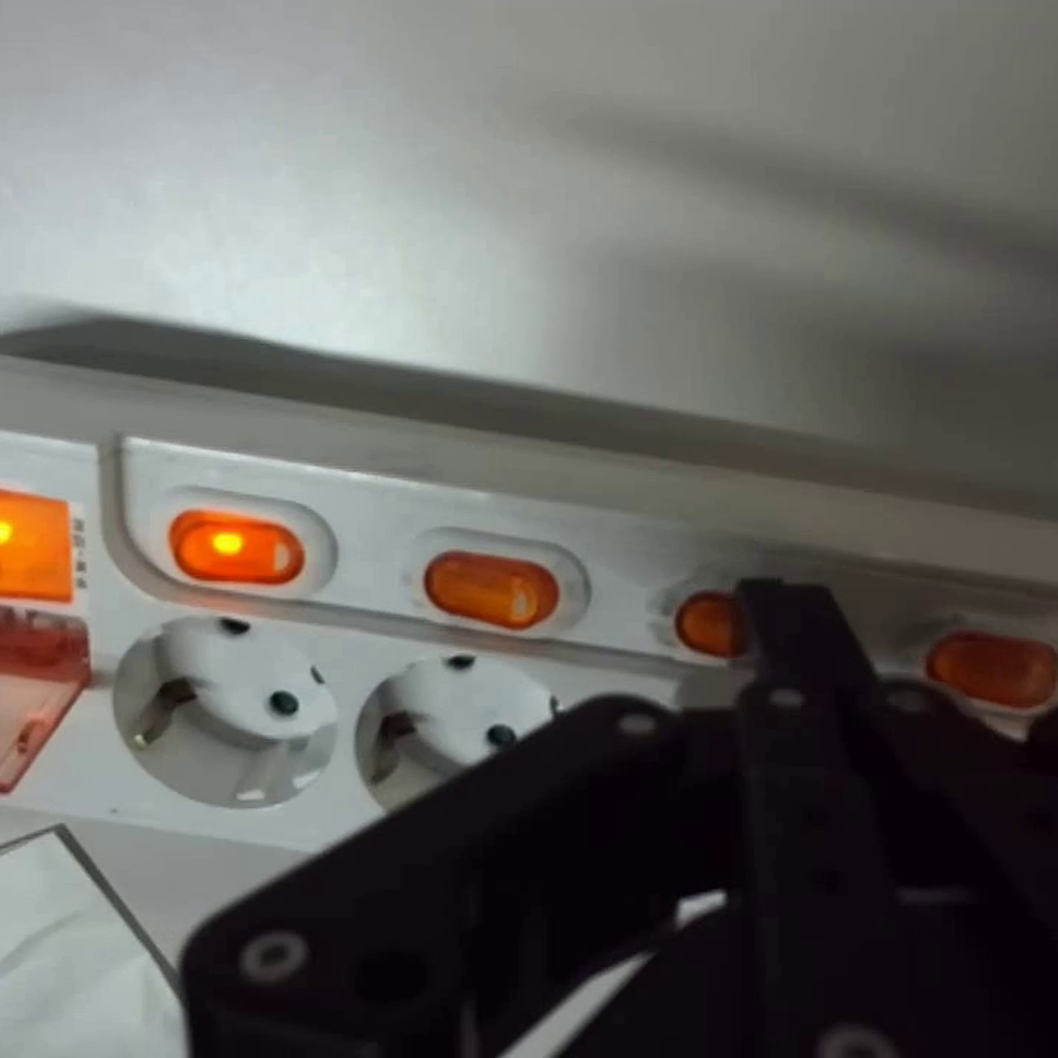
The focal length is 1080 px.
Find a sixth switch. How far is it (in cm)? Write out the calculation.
Pixel: (234, 547)
Endpoints: (168, 543), (306, 555)
Size in pixels = √((306 − 168)² + (555 − 543)²) = 139 px
Actual size ≈ 2.3 cm
Distance = focal length × actual size ÷ size in pixels = 1080 × 2.3 ÷ 139 = 17.9 cm
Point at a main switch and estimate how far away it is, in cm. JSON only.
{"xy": [6, 540], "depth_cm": 18.0}
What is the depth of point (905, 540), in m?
0.181
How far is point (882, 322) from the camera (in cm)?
19.4
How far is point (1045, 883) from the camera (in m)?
0.090
